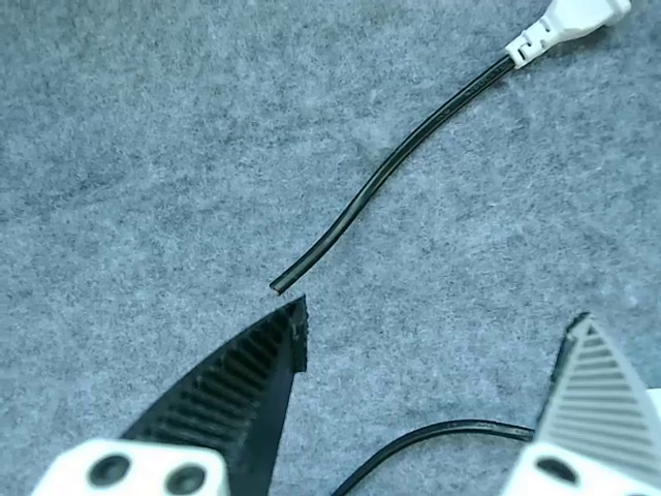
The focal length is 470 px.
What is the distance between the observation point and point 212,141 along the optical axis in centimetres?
19.5

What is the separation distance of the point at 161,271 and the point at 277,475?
0.352 feet

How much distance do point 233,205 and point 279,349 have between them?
0.100 m

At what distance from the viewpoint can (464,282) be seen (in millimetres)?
189

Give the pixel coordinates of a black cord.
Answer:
(379, 180)

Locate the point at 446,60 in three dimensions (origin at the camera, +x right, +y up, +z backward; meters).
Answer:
(0.044, 0.071, -0.177)

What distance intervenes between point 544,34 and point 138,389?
8.75 inches

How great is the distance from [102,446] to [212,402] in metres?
0.021

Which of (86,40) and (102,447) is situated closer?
(102,447)

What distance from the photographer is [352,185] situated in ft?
0.620

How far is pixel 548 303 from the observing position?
18.6cm

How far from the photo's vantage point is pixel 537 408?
193mm

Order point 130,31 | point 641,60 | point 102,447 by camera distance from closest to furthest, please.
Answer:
point 102,447 → point 641,60 → point 130,31

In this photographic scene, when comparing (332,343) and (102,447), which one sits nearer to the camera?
(102,447)

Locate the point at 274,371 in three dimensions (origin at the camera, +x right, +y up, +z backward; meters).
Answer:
(-0.012, -0.027, -0.104)

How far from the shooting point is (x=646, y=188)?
17.5 cm

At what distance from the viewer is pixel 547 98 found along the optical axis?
174 mm

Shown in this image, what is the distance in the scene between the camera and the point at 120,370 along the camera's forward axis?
0.716ft
